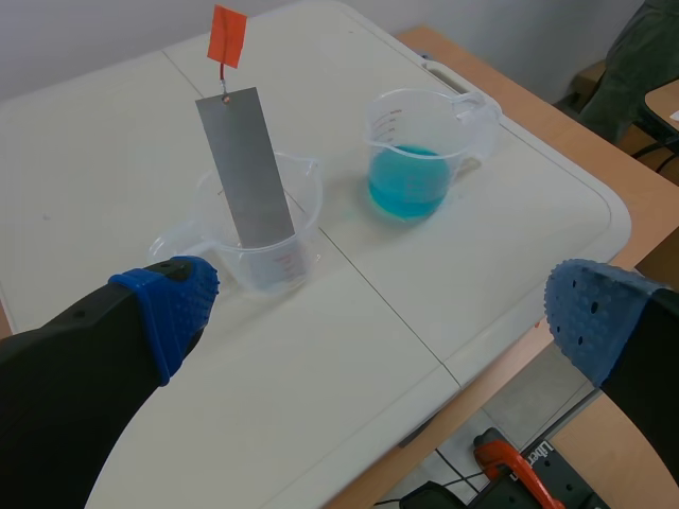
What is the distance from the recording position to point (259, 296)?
34.5 cm

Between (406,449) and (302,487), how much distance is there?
0.854 ft

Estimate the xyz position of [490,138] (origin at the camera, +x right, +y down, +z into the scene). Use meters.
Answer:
(0.163, -0.137, 0.457)

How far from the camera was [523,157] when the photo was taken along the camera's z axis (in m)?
0.445

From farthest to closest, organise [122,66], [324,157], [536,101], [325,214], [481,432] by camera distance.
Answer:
1. [481,432]
2. [536,101]
3. [122,66]
4. [324,157]
5. [325,214]

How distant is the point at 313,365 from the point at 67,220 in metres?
0.270

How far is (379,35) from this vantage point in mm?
570

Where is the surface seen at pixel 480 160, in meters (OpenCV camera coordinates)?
(0.145, -0.108, 0.440)

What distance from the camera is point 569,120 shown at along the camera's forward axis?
80.2cm

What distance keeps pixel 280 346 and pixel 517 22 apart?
1305 millimetres

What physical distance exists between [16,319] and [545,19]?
153.5 centimetres

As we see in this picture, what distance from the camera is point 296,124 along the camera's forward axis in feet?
1.524

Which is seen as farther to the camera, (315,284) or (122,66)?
(122,66)

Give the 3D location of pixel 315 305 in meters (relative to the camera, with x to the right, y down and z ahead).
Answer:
(-0.022, 0.035, 0.342)

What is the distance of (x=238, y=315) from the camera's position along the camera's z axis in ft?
1.101

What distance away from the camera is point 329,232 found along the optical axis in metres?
0.383

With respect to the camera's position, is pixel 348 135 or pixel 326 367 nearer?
pixel 326 367

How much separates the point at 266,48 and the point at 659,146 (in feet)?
2.574

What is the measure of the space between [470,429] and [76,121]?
1.115 metres

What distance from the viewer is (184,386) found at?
0.303 m

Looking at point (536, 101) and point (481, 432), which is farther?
point (481, 432)

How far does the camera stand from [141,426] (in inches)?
11.28

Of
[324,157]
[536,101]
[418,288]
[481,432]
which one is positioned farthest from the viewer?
[481,432]
